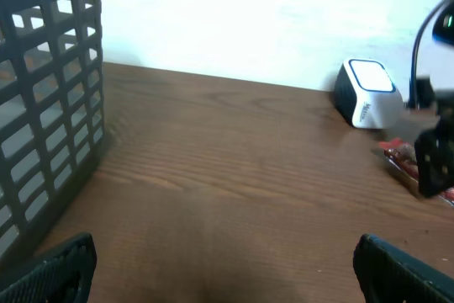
Is the labelled container near (28, 77) left or right of the robot hand?
=> Left.
How far ahead, along the approach direction, is the labelled container near (28, 77) from the gripper fingers?
=> About 111 mm.
